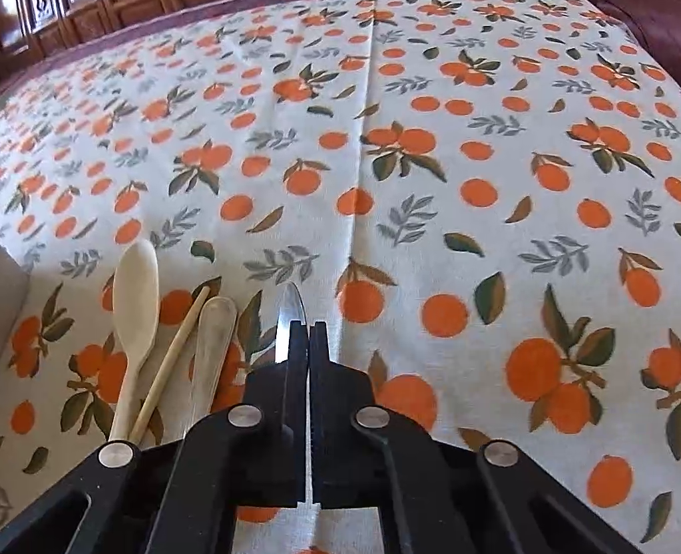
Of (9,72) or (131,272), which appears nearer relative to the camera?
(131,272)

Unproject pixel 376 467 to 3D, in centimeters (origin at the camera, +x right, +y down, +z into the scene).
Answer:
(0.8, 3.8, 7.6)

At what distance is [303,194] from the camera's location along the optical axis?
232mm

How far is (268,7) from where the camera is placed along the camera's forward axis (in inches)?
18.75

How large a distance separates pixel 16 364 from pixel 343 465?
8.88 inches

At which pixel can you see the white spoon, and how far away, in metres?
[136,305], 0.189 metres

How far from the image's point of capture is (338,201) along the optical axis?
0.224m

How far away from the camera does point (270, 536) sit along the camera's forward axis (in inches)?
5.11

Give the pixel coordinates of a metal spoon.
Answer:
[293, 318]

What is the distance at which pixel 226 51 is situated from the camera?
0.394 meters

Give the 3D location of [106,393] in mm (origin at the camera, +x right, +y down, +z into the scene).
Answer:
(-113, 61, 173)

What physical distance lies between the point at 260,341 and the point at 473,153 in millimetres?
163

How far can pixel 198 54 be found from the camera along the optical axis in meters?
0.409

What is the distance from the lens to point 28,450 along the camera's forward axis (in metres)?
0.155

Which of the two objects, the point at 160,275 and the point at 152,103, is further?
the point at 152,103

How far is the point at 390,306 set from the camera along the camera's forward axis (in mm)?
181

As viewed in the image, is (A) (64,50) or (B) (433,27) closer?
(B) (433,27)

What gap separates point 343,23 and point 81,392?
1.397ft

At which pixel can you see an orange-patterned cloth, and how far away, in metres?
[443,132], 0.248 metres

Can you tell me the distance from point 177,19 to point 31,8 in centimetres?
82.3

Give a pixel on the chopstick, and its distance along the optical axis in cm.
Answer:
[173, 356], 17.7 cm
